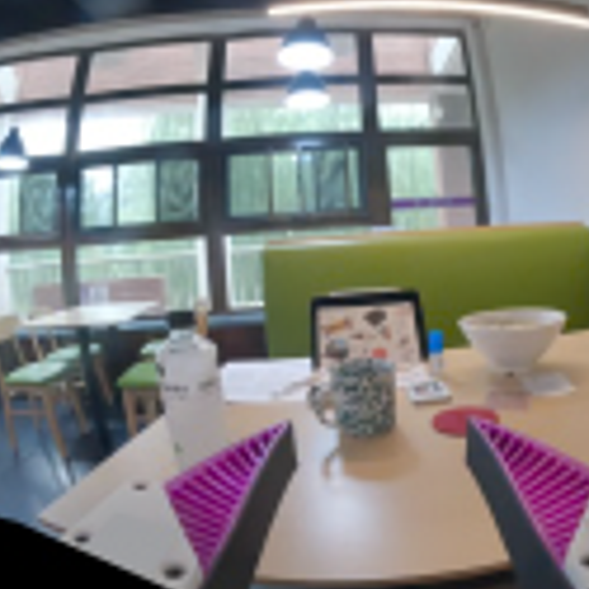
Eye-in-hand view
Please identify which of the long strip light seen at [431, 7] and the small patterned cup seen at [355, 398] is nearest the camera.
The small patterned cup.
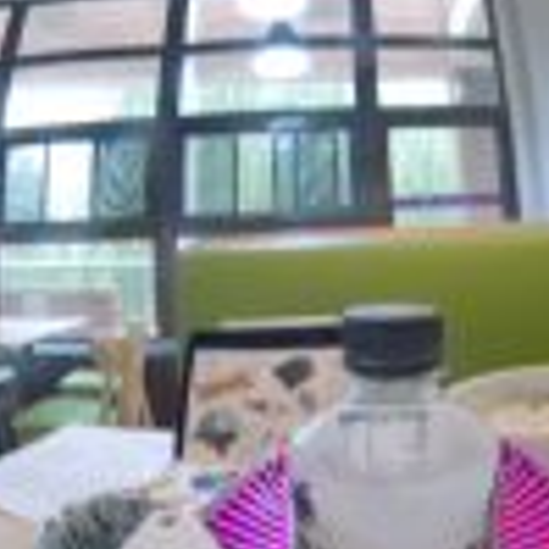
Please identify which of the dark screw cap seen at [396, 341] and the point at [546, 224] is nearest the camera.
The dark screw cap seen at [396, 341].
